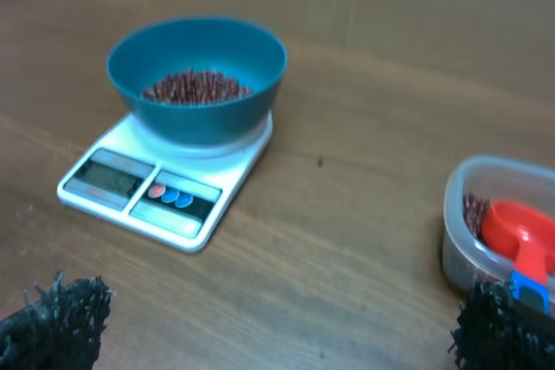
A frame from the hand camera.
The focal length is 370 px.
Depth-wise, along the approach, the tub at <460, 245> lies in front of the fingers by 6 inches.
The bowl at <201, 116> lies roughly 9 inches from the fingertips.
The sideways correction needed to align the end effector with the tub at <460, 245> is 5 inches to the right.
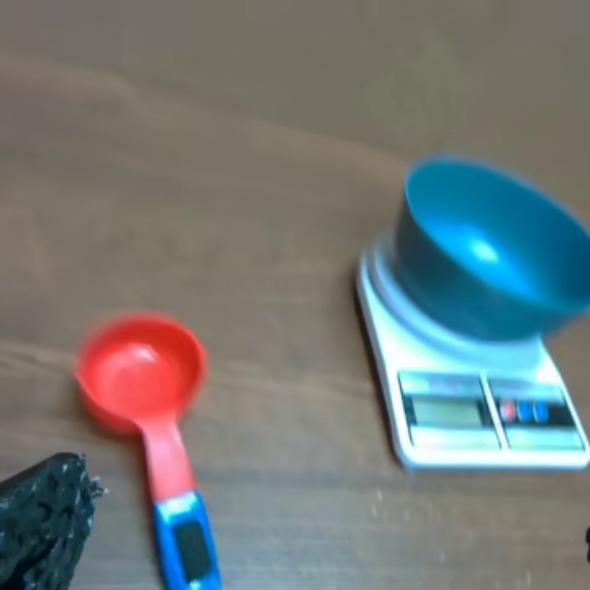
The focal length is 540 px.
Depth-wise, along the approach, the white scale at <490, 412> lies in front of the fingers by 9 inches.
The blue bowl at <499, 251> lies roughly 16 inches from the fingertips.
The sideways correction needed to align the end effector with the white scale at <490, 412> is 4 inches to the right.
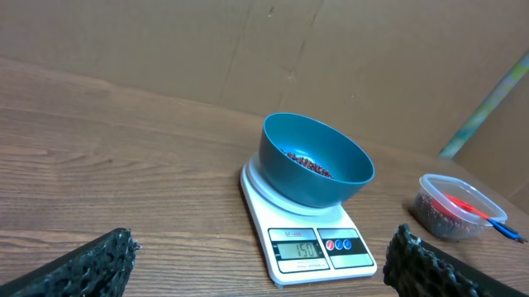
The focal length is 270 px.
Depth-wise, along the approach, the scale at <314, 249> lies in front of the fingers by 7 inches.
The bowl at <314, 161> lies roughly 14 inches from the fingertips.
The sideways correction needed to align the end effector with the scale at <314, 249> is 2 inches to the right.
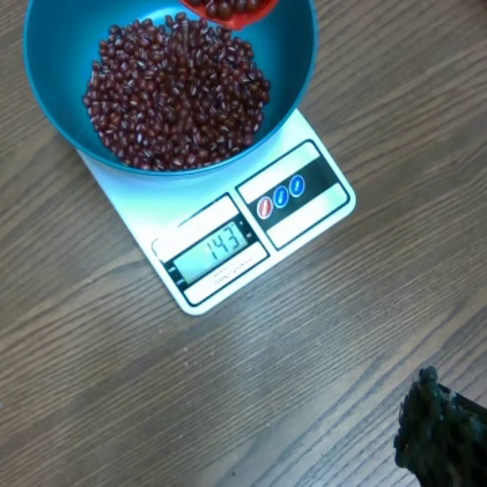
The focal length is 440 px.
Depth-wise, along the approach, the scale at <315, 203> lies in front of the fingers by 9 inches.
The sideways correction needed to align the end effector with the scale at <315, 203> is 3 inches to the right.
